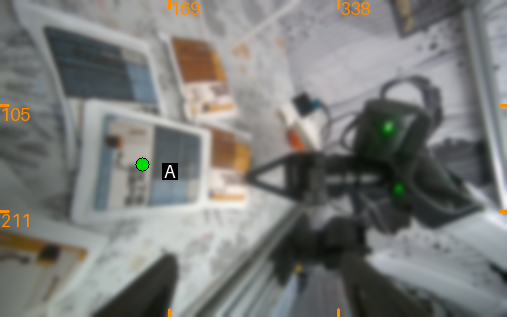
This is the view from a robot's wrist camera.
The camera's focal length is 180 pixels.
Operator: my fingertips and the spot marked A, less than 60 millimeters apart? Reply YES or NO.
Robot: NO
